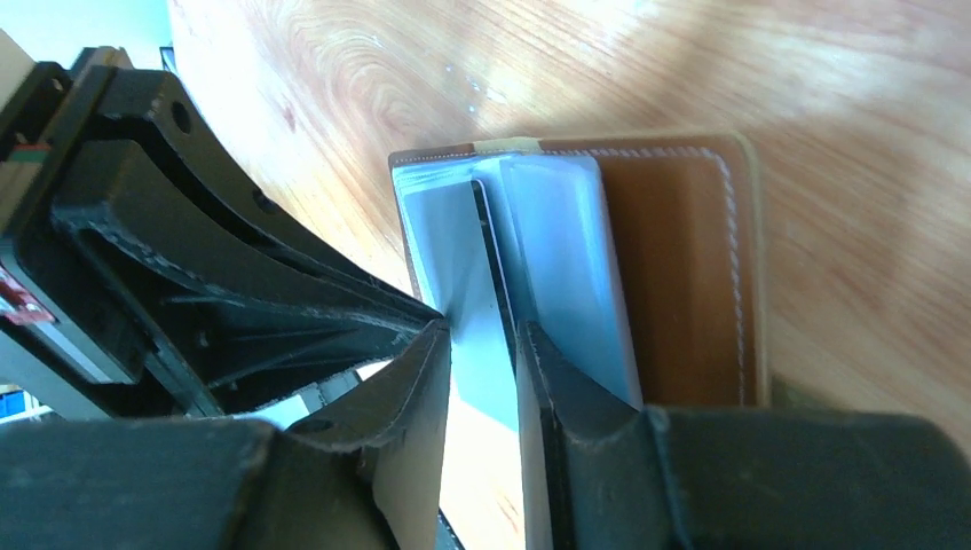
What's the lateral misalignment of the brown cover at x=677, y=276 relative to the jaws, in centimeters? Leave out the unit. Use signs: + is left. -5
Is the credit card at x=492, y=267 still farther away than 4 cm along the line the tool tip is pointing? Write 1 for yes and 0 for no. 0
